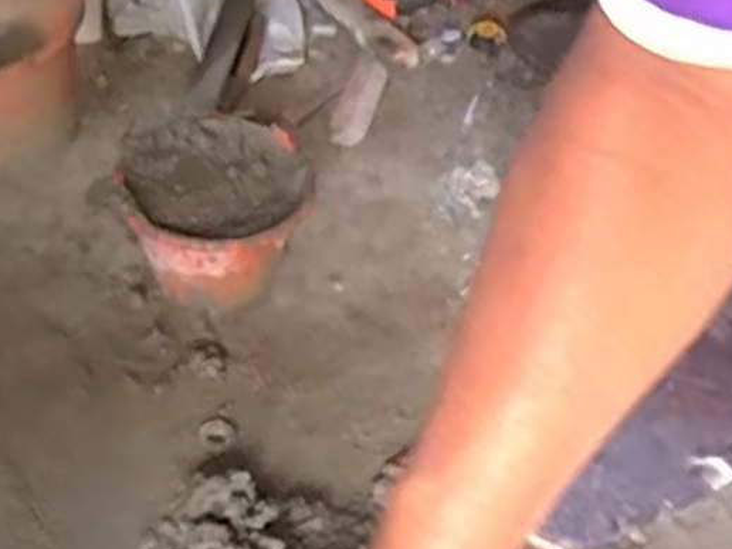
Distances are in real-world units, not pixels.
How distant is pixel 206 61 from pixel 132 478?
0.697 m

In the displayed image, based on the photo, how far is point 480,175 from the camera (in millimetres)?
1400

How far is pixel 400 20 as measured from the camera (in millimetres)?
1553

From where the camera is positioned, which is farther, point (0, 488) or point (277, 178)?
point (277, 178)

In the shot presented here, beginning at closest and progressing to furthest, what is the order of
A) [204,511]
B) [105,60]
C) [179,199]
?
1. [204,511]
2. [179,199]
3. [105,60]

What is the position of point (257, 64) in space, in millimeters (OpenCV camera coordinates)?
(-169, -326, 1493)

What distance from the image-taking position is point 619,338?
372 mm

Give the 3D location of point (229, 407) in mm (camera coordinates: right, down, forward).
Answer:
(-154, 147, 1085)

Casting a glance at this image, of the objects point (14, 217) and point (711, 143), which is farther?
point (14, 217)

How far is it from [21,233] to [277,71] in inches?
20.32

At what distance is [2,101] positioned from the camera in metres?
0.977

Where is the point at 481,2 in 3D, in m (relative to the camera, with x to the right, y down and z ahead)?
(0.191, -0.463, 1.679)

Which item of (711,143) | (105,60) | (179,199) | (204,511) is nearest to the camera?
(711,143)

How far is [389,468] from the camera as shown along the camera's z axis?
1054mm

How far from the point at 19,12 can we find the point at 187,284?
38.3 centimetres

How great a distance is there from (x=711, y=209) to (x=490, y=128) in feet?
3.677

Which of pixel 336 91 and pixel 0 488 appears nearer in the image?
pixel 0 488

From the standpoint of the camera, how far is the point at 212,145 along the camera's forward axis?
1.148 metres

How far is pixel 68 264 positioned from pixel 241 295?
0.730ft

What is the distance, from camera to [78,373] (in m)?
1.097

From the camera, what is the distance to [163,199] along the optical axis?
1110mm

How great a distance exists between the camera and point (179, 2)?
58.70 inches

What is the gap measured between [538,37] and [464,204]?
40.0cm
